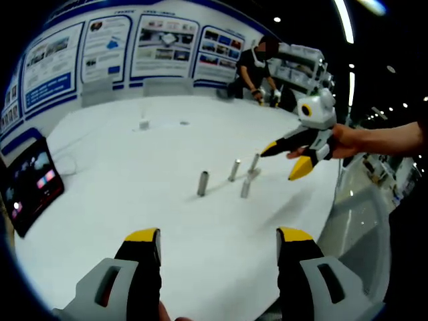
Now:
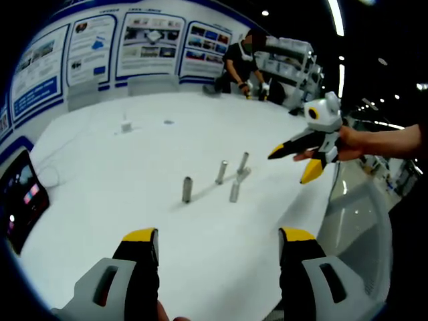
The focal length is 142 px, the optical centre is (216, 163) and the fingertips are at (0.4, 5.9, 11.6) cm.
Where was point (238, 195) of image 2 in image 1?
[248, 192]
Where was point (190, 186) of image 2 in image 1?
[206, 180]
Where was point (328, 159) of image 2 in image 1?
[319, 157]
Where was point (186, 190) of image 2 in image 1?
[202, 184]
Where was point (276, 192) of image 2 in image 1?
[283, 192]
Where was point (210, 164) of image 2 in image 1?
[223, 161]
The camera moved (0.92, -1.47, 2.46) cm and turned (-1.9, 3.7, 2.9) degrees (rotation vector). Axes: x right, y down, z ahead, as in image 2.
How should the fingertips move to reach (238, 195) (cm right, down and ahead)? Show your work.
Match in image 1: (248, 192)
Lens distortion: too large to triangulate
Depth: about 29.1 cm
Right of the camera: about 4.7 cm
Down from the camera: about 6.6 cm
Offset = (right, down, depth) - fingertips = (4.7, 6.6, 29.1) - (0.4, 5.9, 11.6) = (4.3, 0.7, 17.5) cm
Is that point where the fingertips would close? no
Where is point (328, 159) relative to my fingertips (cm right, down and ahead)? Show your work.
Match in image 1: (319, 157)
Lens distortion: too large to triangulate
Depth: about 17.1 cm
Right of the camera: about 17.6 cm
Down from the camera: about -0.7 cm
Offset = (right, down, depth) - fingertips = (17.6, -0.7, 17.1) - (0.4, 5.9, 11.6) = (17.2, -6.6, 5.5) cm
Is that point where the fingertips would close? no
